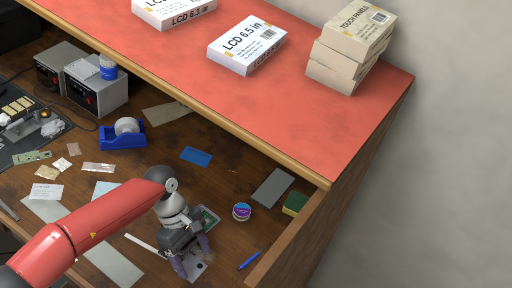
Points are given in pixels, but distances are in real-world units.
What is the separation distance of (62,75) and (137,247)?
59.4 cm

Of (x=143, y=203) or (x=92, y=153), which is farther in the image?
(x=92, y=153)

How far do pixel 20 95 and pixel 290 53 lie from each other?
2.909 feet

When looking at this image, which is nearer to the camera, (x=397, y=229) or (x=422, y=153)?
(x=422, y=153)

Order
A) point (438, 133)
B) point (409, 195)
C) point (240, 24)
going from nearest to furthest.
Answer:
point (240, 24) < point (438, 133) < point (409, 195)

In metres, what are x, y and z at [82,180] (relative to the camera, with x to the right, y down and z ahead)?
(-0.461, 0.097, 1.269)

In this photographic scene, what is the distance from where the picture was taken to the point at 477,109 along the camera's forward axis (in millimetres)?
1025

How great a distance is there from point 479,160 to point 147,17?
2.631 ft

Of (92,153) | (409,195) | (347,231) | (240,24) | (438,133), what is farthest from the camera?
(347,231)

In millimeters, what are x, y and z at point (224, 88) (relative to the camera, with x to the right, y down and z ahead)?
(-60, -106, 913)

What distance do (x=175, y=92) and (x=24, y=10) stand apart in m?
0.950

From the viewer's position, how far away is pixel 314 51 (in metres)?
0.954

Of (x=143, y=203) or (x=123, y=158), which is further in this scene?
(x=123, y=158)

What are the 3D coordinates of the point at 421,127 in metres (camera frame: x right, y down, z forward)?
(0.390, -0.039, 1.124)

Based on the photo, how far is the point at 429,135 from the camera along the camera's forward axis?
1.124 metres

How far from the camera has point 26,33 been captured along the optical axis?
1.593 metres

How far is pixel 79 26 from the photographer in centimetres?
96.9

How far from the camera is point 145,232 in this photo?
1193mm

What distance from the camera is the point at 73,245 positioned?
840 millimetres

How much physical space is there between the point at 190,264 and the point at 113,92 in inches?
22.80

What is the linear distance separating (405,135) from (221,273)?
0.557 metres

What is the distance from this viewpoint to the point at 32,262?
793 mm

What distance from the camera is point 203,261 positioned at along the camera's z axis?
3.822 feet
